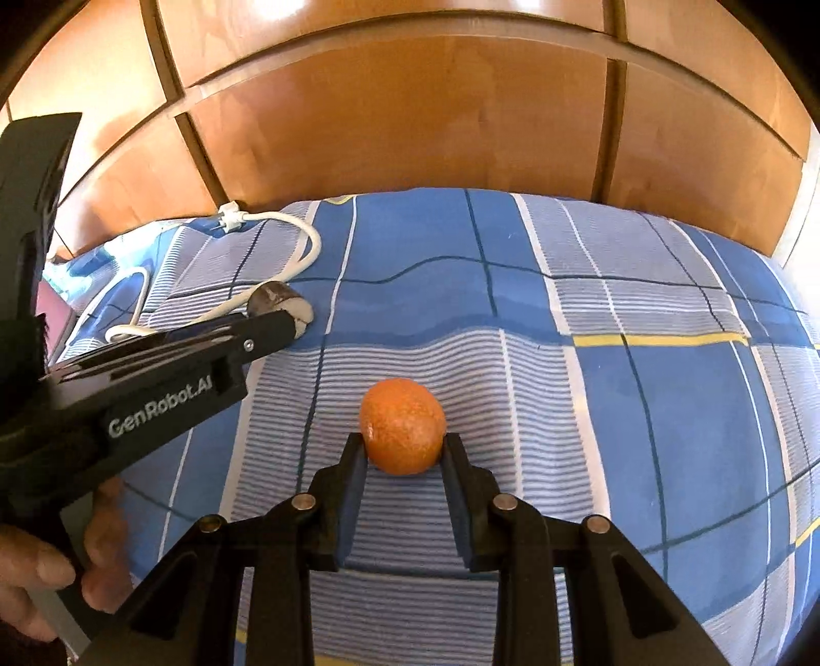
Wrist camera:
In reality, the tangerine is 3 cm wide.
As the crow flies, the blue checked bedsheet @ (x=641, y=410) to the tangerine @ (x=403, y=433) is 12 cm.
